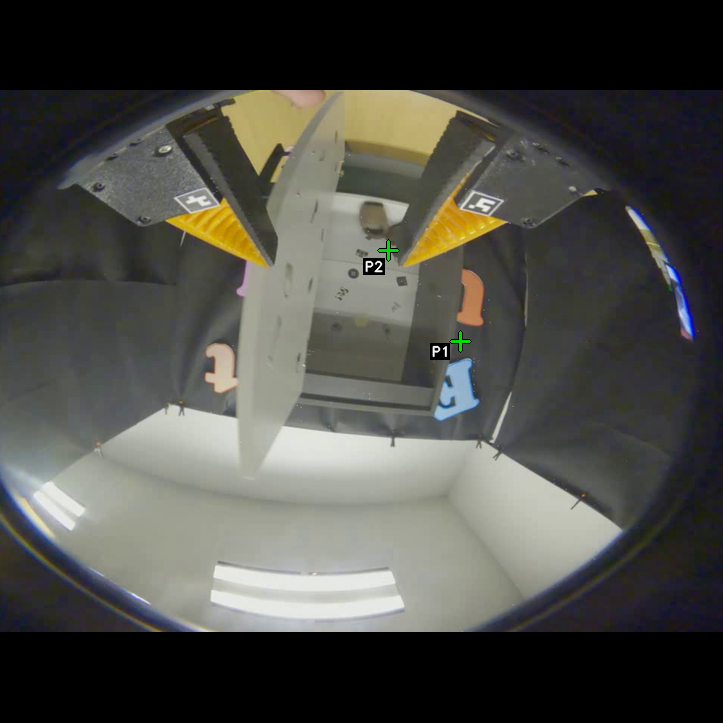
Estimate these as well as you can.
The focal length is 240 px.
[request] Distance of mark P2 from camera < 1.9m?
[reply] yes
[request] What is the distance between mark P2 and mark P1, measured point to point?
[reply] 0.607m
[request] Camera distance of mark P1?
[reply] 1.103m
